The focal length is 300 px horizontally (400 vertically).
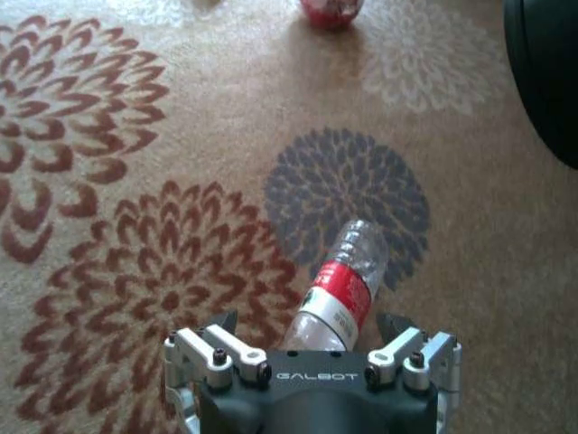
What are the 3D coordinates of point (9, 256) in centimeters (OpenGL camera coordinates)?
(-34.9, -3.4, -36.1)

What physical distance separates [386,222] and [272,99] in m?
0.28

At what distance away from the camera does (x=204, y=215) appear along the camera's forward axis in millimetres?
403

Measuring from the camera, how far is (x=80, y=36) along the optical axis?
637 millimetres

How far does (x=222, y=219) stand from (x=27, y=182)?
292mm

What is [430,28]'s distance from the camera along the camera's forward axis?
2.324 feet

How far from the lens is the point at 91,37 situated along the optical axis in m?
0.64

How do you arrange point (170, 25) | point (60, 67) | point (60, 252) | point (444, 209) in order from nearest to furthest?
point (60, 252) < point (444, 209) < point (60, 67) < point (170, 25)

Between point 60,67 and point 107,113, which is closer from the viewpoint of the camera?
point 107,113

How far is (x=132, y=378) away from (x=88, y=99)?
41.6 cm

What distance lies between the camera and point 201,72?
58.1cm

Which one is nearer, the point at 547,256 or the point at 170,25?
the point at 547,256

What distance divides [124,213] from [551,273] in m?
0.57

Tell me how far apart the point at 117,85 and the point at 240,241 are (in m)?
0.38

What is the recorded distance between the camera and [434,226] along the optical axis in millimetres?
406

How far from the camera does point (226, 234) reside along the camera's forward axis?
1.272ft

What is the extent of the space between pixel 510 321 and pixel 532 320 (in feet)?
0.09

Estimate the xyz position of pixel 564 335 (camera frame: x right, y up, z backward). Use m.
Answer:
(0.311, -0.099, -0.333)

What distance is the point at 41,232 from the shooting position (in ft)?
1.25

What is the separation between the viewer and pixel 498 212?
0.42 m

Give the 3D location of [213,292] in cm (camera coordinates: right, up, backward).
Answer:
(-9.3, -6.4, -34.5)

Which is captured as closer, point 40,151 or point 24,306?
point 24,306

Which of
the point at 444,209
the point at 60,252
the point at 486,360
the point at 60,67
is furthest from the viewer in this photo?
the point at 60,67
